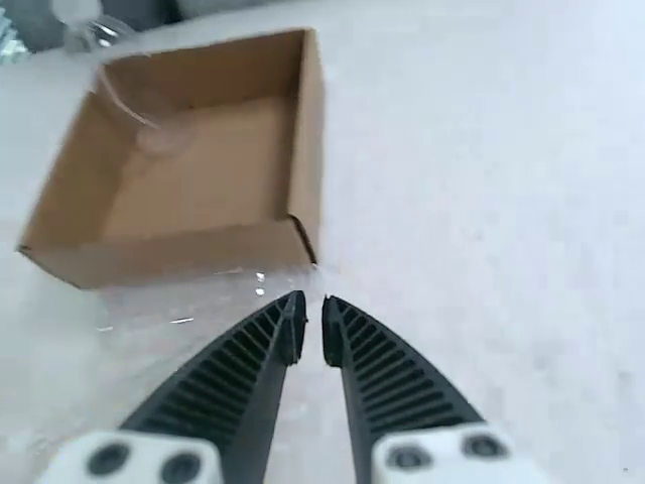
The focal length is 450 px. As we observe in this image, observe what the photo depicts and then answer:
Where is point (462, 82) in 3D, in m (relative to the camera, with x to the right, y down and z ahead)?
(0.112, -0.136, 0.388)

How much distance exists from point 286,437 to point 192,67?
295 millimetres

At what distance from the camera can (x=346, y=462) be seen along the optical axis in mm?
227

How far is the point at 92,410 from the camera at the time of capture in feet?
0.894

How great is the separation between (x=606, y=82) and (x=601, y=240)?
0.159 meters

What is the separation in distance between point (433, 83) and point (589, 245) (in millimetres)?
192

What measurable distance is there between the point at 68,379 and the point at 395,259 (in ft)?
0.731

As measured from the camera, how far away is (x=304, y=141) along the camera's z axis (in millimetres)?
296

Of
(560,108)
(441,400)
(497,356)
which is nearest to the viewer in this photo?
(441,400)

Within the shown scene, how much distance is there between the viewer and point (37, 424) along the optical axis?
0.906 feet

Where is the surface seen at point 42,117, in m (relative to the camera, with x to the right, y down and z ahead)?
(-0.291, -0.126, 0.461)

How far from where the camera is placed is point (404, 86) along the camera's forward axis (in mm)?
396

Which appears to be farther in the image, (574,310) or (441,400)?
(574,310)

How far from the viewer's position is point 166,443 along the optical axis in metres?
0.074

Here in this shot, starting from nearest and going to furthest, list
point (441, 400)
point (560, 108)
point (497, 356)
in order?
1. point (441, 400)
2. point (497, 356)
3. point (560, 108)

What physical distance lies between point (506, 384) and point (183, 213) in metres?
0.253

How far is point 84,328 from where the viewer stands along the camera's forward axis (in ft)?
1.013

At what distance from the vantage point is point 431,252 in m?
0.298

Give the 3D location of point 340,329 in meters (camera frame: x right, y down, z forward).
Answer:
(0.002, 0.023, 0.121)

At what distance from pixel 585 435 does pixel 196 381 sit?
0.206 meters

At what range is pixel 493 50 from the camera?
16.01 inches

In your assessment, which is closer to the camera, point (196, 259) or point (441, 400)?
point (441, 400)
